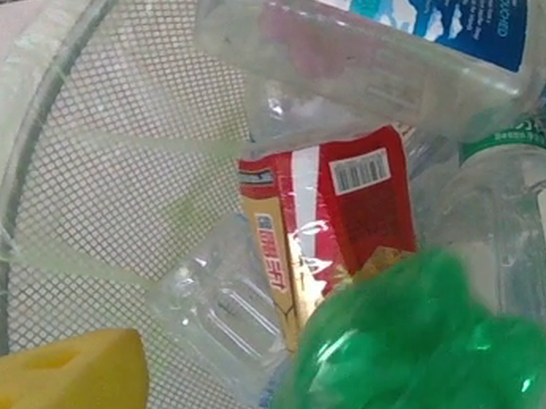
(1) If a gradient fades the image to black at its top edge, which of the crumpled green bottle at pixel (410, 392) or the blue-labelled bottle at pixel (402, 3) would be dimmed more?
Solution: the blue-labelled bottle
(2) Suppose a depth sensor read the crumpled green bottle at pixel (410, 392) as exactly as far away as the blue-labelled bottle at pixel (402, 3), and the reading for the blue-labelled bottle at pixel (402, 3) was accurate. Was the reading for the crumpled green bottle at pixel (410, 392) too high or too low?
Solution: too high
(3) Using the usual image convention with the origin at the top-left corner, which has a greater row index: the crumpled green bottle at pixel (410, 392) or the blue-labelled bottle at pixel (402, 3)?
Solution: the crumpled green bottle
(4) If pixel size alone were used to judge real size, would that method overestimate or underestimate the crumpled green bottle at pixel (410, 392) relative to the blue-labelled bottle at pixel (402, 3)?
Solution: overestimate
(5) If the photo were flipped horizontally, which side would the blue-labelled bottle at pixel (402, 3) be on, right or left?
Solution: left
